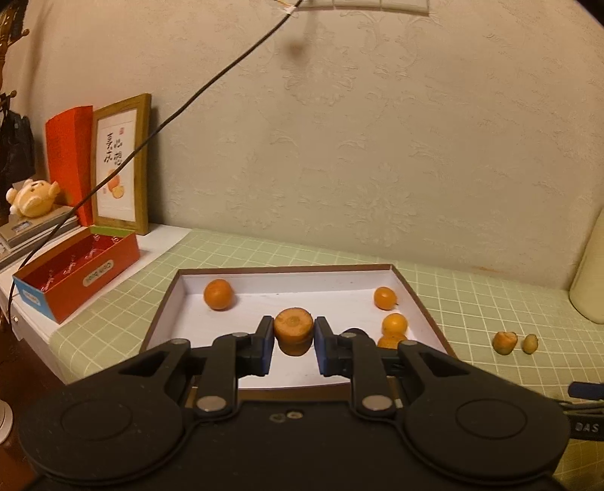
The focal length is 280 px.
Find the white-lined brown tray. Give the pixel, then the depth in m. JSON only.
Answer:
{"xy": [415, 298], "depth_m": 0.356}

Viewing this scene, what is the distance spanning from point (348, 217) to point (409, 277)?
6.57 inches

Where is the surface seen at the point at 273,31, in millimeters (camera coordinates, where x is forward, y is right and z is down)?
(355, -39, -369)

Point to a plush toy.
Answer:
(34, 196)

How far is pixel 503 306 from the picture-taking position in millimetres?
389

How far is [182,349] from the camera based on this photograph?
0.09 metres

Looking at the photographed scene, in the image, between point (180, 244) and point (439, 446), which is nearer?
point (439, 446)

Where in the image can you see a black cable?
(211, 81)

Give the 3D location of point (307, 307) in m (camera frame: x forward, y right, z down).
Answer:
(0.398, 0.015, 0.073)

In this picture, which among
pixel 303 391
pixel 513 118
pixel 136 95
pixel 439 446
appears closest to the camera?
pixel 439 446

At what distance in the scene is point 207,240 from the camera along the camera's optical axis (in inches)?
22.77

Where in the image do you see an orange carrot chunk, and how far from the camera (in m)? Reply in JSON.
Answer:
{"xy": [293, 335], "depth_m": 0.136}

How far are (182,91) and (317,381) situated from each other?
631mm

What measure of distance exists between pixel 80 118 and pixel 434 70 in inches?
34.76

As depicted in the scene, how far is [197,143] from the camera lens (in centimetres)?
57.4

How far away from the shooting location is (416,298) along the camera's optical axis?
354 millimetres

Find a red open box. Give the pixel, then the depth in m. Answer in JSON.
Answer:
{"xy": [76, 272], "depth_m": 0.352}

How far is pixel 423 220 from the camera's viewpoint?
50.4 cm

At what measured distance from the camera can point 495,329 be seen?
0.34 m

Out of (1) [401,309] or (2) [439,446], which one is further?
(1) [401,309]

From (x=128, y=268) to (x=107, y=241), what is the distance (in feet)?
0.39

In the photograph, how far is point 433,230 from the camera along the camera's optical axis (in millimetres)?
505
